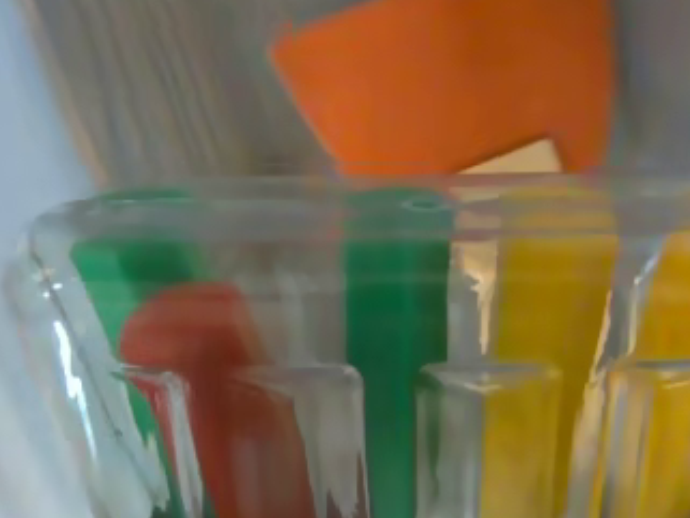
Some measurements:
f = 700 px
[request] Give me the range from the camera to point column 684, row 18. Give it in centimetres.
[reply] 21.7
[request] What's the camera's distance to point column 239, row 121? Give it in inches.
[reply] 8.4
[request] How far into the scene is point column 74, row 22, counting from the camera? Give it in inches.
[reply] 8.2
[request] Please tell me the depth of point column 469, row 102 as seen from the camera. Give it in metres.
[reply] 0.202
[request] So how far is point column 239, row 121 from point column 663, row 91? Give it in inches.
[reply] 5.3
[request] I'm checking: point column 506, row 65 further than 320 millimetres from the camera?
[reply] nope
